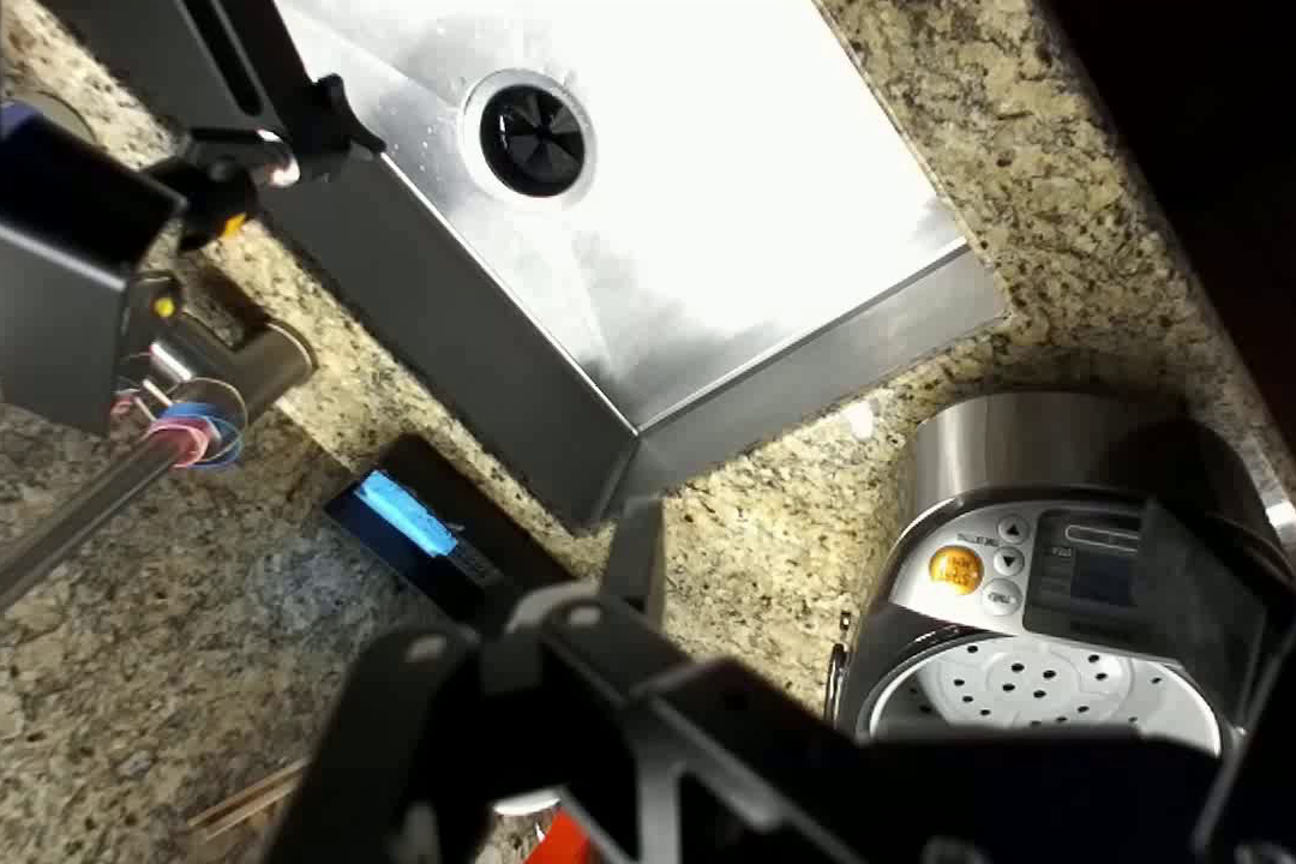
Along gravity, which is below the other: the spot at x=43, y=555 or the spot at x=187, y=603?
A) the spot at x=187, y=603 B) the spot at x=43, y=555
A)
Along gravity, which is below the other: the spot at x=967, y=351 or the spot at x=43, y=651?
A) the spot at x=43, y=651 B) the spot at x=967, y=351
B)
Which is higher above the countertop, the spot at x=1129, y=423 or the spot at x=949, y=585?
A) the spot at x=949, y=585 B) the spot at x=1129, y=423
A)
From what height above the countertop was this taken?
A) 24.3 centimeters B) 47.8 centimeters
B)
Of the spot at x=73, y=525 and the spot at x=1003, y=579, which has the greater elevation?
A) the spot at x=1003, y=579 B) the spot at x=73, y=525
B)
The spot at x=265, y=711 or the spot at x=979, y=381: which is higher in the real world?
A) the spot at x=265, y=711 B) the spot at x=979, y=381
A)
